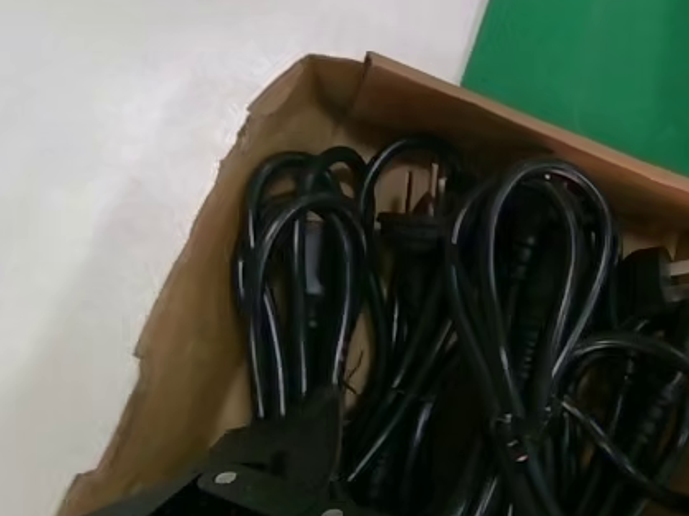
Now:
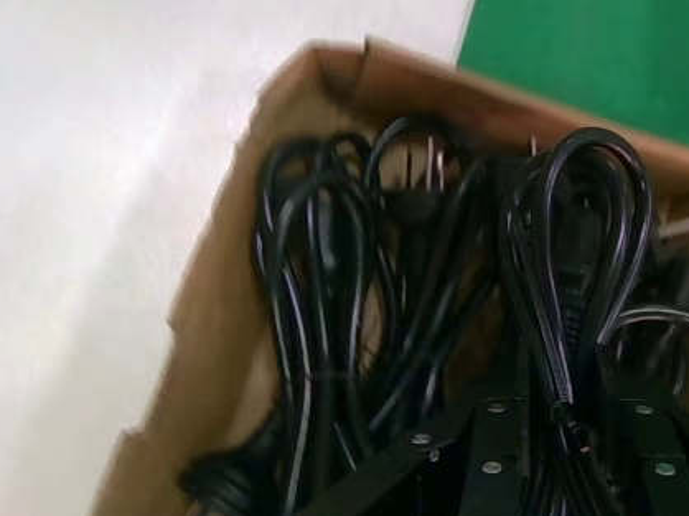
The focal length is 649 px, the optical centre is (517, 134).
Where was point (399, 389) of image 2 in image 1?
[386, 432]
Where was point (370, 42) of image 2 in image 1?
[370, 56]
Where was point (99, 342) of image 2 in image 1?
[62, 365]
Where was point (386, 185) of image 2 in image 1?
[382, 209]
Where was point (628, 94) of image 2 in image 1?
[639, 121]
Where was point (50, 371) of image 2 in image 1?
[5, 397]
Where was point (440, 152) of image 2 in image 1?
[444, 176]
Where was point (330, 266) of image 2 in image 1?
[315, 294]
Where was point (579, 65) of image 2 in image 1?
[589, 88]
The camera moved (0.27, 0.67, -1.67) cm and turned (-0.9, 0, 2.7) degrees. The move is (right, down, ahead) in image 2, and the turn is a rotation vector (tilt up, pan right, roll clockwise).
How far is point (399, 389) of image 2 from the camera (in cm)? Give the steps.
Match in image 1: (386, 432)
Lens distortion: small
Corrected for the turn = (386, 432) rotated by (0.9, 0, -2.7) degrees = (401, 426)
Disparity in y = 426 - 389 = 37 px
Pixels from centre = 426 - 134 = 292 px
Depth = (focal length * move down - pixels from centre * move ahead) / disparity = (649 * 0.67 - 292 * (-1.67)) / 37 = (434.83 - (-487.64)) / 37 = 922.47 / 37 = 24.9 cm
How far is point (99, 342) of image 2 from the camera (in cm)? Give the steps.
Match in image 1: (62, 365)
Lens distortion: too large to triangulate
Depth by eye ≈ 24.6 cm
